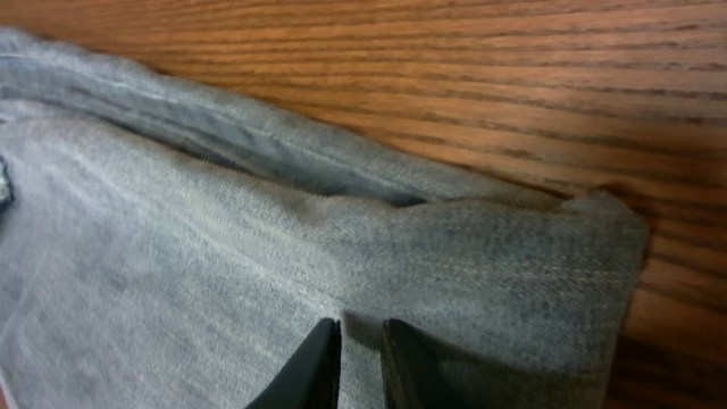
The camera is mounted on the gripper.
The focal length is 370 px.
Prompt: Please check if the fingers are aligned to the grey garment at pixel (212, 222) within 0.03 metres. Write 1 for yes and 0 for no.
Response: 0

Prompt: Is the gripper going to be short of the grey garment at pixel (212, 222) even after moving 0.06 metres in the direction it points? Write 1 for yes and 0 for no.
Response: 0

